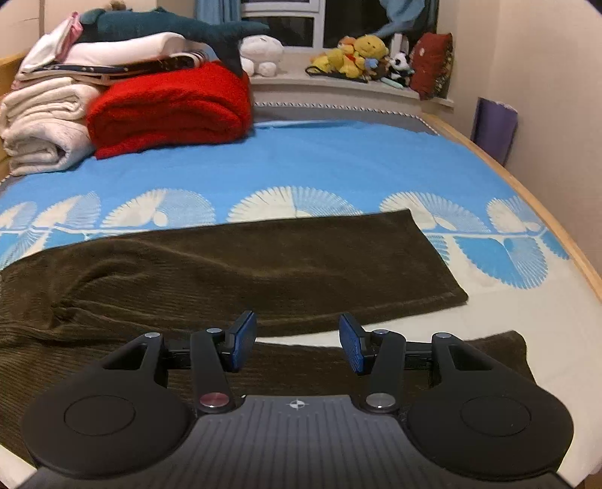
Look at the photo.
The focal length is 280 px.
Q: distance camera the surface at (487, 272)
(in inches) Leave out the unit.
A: 18.0
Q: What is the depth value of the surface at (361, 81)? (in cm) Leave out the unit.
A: 125.2
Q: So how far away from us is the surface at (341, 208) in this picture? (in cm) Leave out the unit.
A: 59.9
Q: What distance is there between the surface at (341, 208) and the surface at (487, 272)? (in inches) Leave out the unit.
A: 13.2
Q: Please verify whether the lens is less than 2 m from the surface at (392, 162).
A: Yes
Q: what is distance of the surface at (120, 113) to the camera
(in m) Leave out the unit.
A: 0.716
